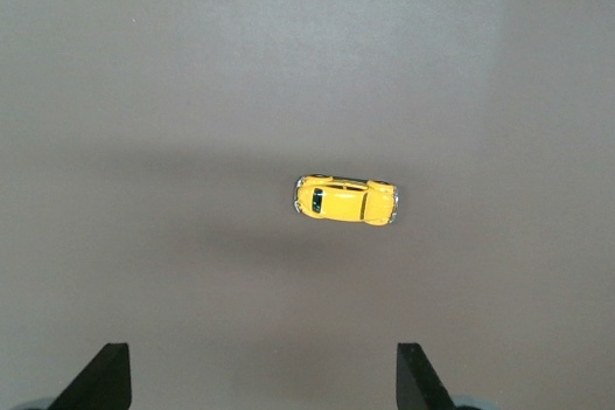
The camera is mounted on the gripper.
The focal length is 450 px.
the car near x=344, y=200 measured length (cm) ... 11.3
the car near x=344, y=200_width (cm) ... 4.5
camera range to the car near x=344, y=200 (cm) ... 47.7
